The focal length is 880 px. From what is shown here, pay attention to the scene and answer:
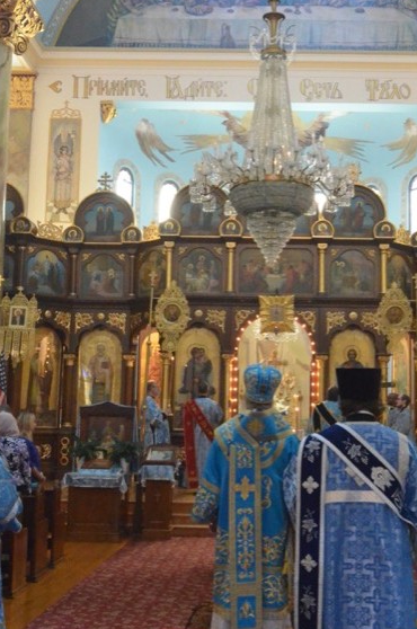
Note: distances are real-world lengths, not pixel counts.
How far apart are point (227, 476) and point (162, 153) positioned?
1780 centimetres

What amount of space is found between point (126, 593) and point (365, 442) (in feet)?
16.6

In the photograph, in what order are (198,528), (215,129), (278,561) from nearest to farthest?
(278,561), (198,528), (215,129)

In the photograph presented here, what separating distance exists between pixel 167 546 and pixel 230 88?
37.2 ft

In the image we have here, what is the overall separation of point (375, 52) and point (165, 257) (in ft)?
22.5

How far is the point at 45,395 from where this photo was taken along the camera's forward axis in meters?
17.1

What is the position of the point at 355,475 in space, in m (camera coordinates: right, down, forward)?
(0.66, 0.72, 3.90)

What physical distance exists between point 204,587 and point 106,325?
9.49m

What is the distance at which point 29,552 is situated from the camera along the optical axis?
8953mm

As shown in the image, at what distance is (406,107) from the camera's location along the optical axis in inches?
758

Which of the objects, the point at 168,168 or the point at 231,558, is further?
the point at 168,168

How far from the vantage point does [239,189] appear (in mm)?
10016

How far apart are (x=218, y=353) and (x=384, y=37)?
856 centimetres

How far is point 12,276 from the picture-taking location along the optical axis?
16.9 metres

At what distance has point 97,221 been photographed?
1809 centimetres

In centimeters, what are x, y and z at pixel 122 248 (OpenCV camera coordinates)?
(-172, -133, 1780)

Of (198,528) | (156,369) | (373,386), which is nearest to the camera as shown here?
(373,386)

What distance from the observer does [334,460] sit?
155 inches

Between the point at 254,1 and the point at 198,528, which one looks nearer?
the point at 198,528

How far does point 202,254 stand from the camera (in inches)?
681

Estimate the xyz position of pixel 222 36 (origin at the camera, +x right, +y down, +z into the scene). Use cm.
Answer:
(33, -635, 2005)

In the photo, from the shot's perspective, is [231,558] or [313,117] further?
[313,117]

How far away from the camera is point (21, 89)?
19.3m
